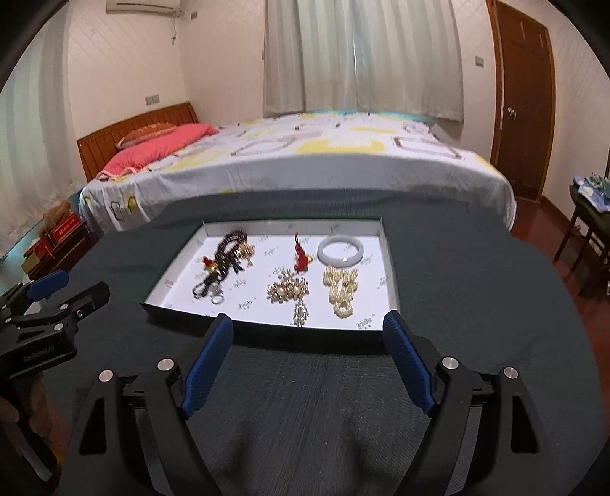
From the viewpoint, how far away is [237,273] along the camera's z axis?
0.340 meters

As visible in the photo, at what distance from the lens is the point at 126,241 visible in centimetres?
47.8

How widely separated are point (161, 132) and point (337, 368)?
1.716 meters

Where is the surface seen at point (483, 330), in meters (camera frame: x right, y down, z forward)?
(0.213, 0.091, 0.214)

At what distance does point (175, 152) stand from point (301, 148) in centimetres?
104.2

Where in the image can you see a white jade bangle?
(341, 251)

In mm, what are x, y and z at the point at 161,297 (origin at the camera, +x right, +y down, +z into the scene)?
(-223, 63, 302)

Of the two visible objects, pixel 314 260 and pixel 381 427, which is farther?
pixel 314 260

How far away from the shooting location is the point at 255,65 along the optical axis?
153.1 cm

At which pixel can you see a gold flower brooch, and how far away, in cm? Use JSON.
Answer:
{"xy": [288, 289], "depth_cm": 29.1}

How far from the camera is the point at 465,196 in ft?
1.647

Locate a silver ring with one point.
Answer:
(217, 300)

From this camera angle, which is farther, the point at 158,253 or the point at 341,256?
the point at 158,253

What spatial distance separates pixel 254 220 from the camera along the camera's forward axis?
1.314 feet

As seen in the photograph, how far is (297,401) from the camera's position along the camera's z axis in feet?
0.624

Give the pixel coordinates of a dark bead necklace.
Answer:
[228,244]

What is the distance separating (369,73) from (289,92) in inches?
26.61

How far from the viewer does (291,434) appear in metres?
0.164

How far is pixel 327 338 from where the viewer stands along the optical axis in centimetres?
22.3

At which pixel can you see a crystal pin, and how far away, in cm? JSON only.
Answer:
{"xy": [299, 314], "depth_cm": 27.1}

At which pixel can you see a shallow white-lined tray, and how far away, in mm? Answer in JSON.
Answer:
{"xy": [388, 267], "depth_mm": 294}

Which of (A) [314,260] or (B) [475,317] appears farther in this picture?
(A) [314,260]

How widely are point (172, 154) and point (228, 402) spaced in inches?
55.46
